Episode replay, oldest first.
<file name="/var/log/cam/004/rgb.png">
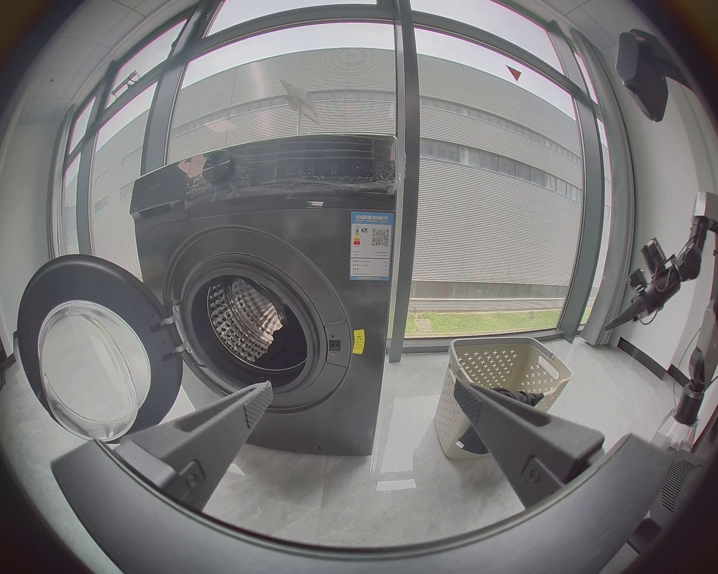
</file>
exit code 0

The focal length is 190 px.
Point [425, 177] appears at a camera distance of eighty-four centimetres.
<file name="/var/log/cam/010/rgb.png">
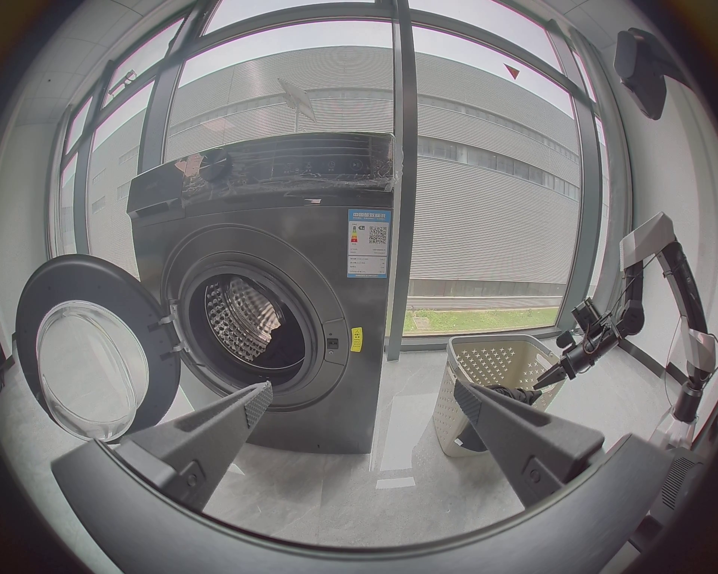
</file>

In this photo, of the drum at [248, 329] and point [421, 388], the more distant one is point [421, 388].
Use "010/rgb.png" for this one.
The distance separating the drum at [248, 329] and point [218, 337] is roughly thirteen centimetres.
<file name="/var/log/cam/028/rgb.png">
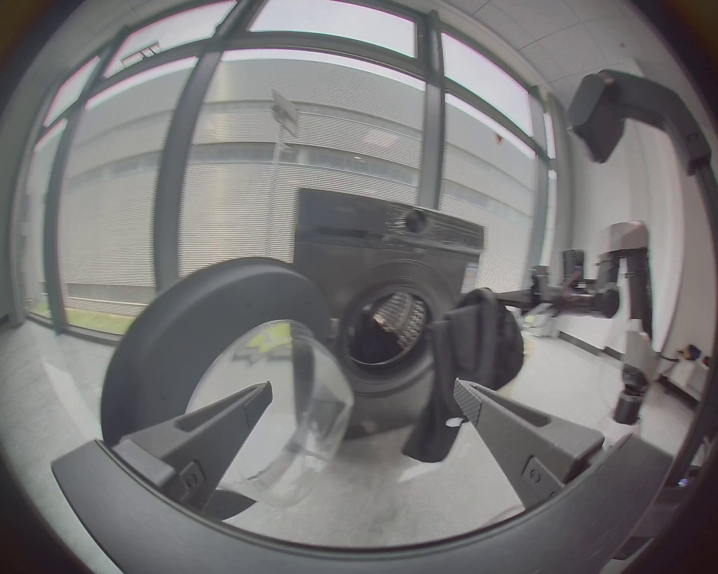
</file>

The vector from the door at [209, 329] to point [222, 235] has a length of ninety-eight centimetres.
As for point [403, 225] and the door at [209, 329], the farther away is point [403, 225].
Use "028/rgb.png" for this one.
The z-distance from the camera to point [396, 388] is sixty-two centimetres.
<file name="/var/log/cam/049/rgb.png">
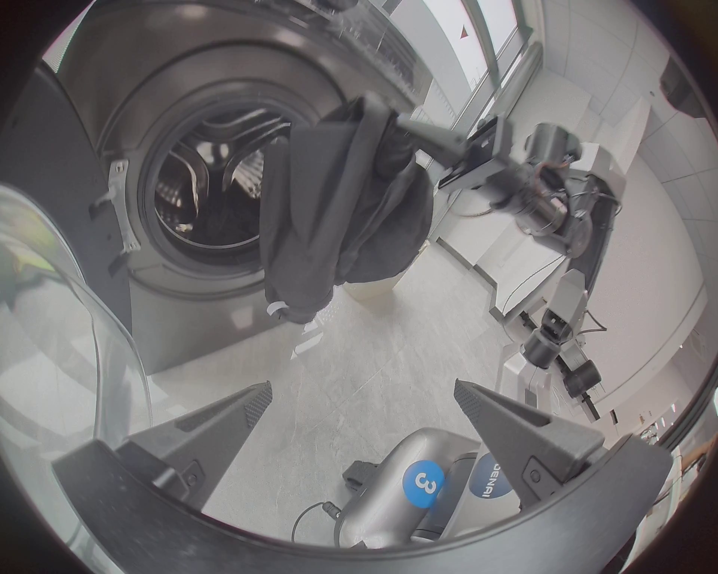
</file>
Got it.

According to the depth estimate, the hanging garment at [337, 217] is sixteen centimetres from the camera.
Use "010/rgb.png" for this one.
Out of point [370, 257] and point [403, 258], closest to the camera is point [370, 257].
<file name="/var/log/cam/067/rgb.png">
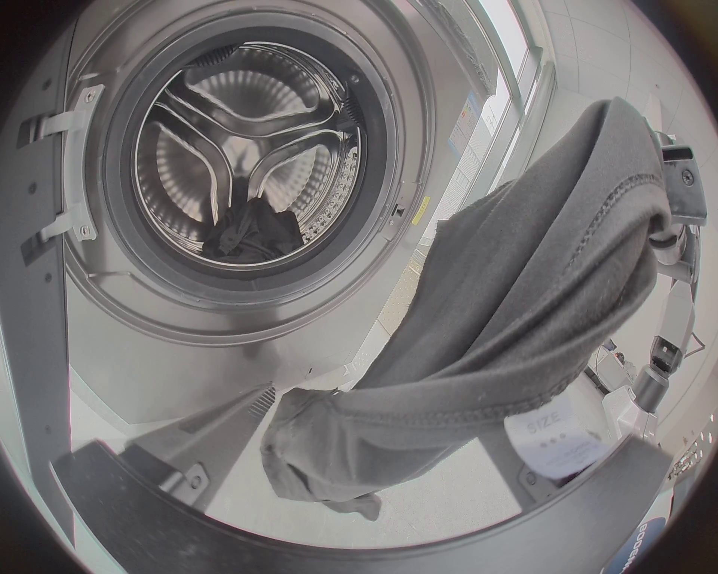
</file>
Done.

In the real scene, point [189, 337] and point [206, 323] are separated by three centimetres, point to point.
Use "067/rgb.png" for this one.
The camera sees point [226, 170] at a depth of thirty-two centimetres.
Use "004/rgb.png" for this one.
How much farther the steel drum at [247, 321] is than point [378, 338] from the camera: twenty-three centimetres.
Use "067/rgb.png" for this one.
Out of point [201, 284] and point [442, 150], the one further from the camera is point [442, 150].
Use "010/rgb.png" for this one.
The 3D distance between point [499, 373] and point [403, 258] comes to sixty-three centimetres.
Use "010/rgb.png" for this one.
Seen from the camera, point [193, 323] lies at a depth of thirty-seven centimetres.
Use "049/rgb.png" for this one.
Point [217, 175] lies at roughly forty centimetres from the camera.
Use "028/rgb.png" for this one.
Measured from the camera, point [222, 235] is eighty-eight centimetres away.
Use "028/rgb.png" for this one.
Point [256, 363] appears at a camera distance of twenty-two centimetres.
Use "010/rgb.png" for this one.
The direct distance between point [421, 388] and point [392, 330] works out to thirty-one centimetres.
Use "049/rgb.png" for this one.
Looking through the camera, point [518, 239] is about one hundred ninety-seven centimetres away.
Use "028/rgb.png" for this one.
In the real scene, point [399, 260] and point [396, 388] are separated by forty-four centimetres, point to point.
